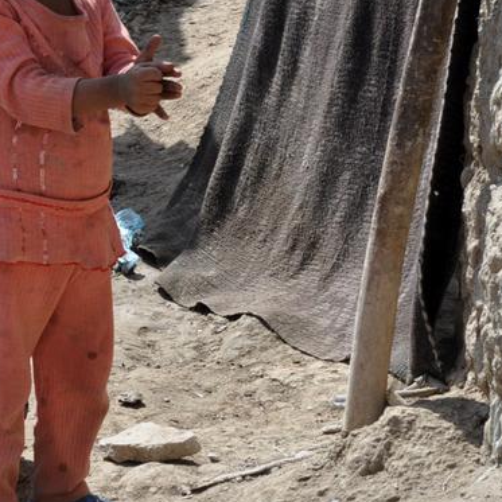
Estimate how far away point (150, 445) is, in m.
3.080
